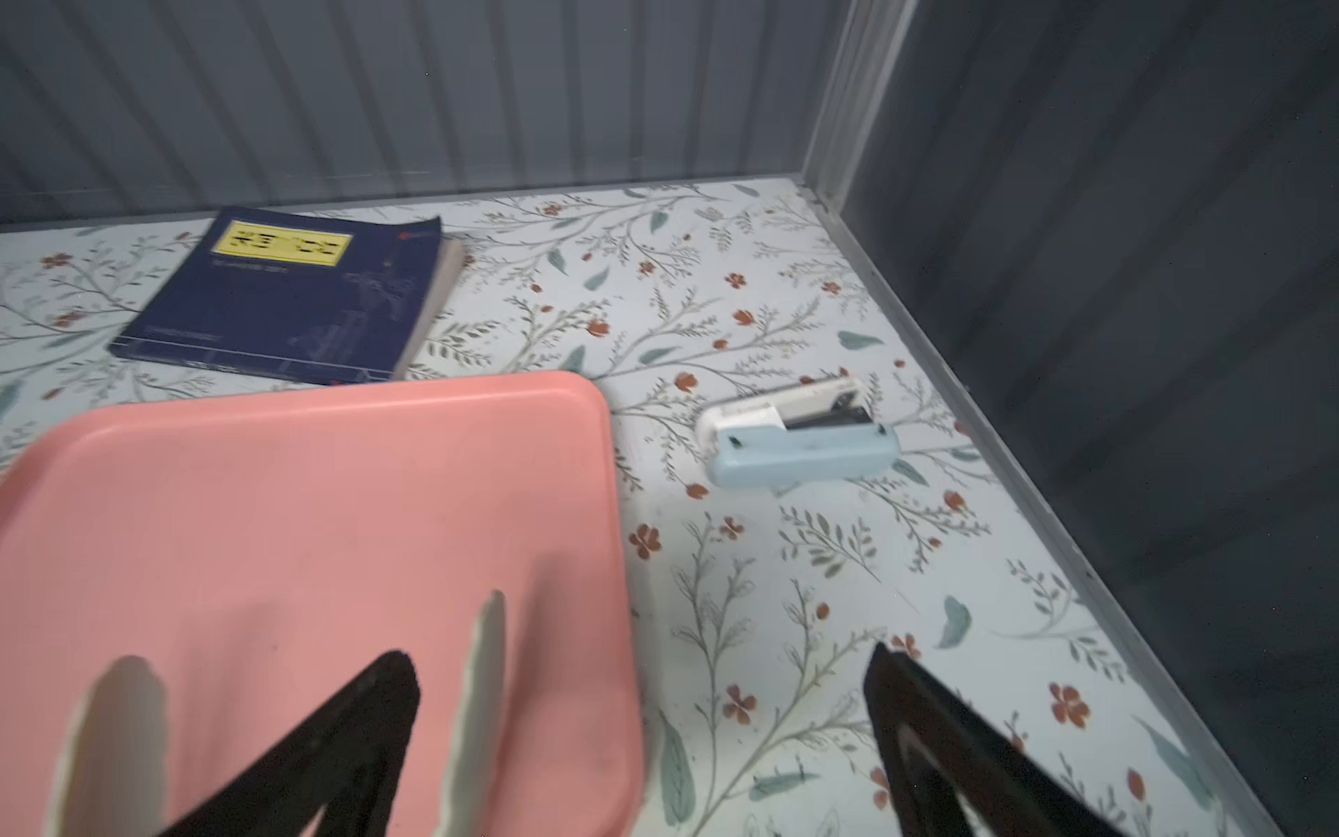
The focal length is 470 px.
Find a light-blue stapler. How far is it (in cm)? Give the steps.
Location: (797, 434)
Edges: (788, 388), (804, 481)
Span in the image = sqrt((804 - 788)^2 + (481 - 388)^2) = 94 px
Real span: about 4.9 cm
Depth = focal length * real span / span in the image = 470 * 4.9 / 94 = 24.5 cm
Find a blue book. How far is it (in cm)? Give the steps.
Location: (295, 298)
Edges: (160, 289), (443, 304)
Span in the image = sqrt((443 - 160)^2 + (304 - 289)^2) = 283 px
Real span: about 18.4 cm
Depth = focal length * real span / span in the image = 470 * 18.4 / 283 = 30.6 cm
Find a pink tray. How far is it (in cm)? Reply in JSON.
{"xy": [258, 538], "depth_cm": 22.8}
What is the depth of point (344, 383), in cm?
28.4
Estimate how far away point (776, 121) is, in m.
0.45
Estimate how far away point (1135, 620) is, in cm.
26.6
